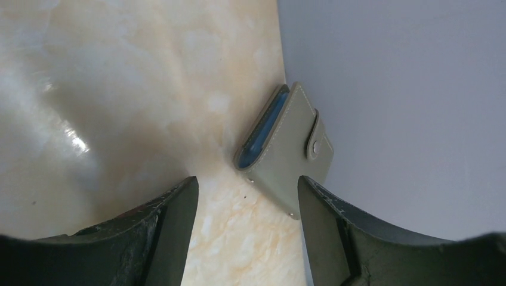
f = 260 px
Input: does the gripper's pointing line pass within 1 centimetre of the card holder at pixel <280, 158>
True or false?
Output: false
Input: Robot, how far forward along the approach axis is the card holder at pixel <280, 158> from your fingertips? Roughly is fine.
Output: 3 centimetres
